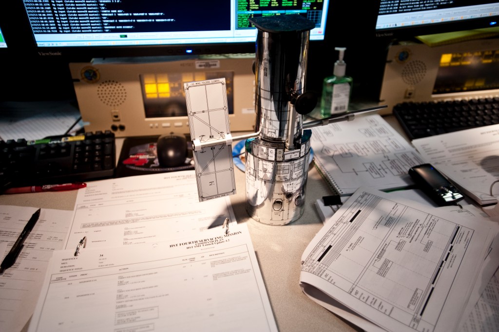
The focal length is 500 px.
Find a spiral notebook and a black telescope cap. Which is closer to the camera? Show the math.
Spiral notebook: pixel (362, 155), depth ≈ 83.8 cm
Black telescope cap: pixel (283, 23), depth ≈ 61.0 cm
Comparison: 61.0 < 83.8
Closer: black telescope cap
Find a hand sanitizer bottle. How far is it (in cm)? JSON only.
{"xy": [336, 88], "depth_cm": 92.2}
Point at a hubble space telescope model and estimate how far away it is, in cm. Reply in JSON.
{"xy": [271, 127], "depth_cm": 65.2}
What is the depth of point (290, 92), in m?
0.627
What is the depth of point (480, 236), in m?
0.659
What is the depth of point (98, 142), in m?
0.827
